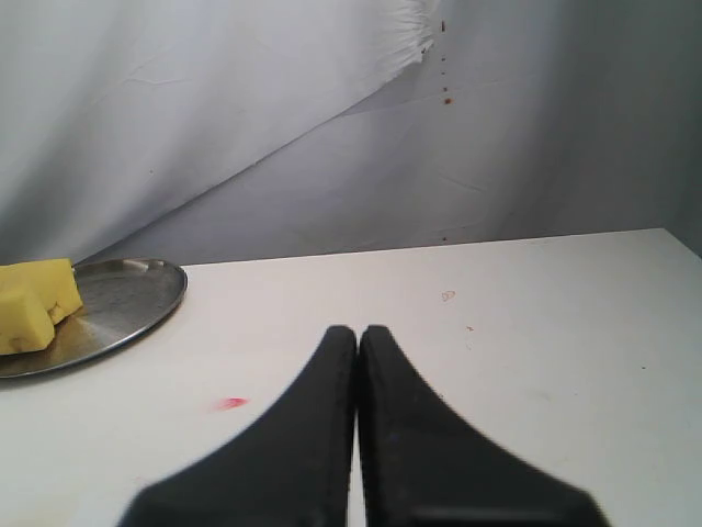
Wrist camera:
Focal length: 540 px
**Question:** For this image, determine the depth of the plate at <111, 302>. Answer in a sentence.
**Answer:** The plate at <111, 302> has a depth from the camera of 66.3 cm.

**Question:** Point <505, 390> is less than 70 cm from camera, true?
**Answer:** yep

**Question:** Can you estimate how far the plate at <111, 302> is from point <505, 390>? Answer in a sentence.
**Answer:** The distance from point <505, 390> to the plate at <111, 302> is 47.3 cm.

**Question:** what is distance of point <505, 392> to the camera
Answer in a sentence.
**Answer:** From the look of it, point <505, 392> is 44.2 cm from the camera.

**Question:** Find the distance between point <599, 492> and the camera. Tell me briefly.
**Answer:** Point <599, 492> sits 34.8 cm from the camera.

**Question:** What's farther from the viewpoint: point <589, 418> or point <344, 257>? Answer in a sentence.
**Answer:** Of point <589, 418> and point <344, 257>, the more remote from the camera is point <344, 257>.

**Question:** Please verify whether the lens is less than 60 cm from point <577, 146>.
**Answer:** nope

